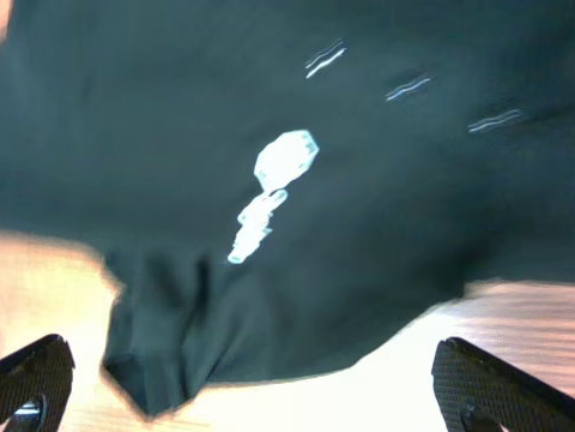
* **gap fingertips the white printed logo at (285, 157):** 6 inches.
* **lateral move to align with the black garment at (94, 144):** 5 inches left.
* **remaining stroke from the jaw tips to the black garment at (94, 144):** 8 inches.
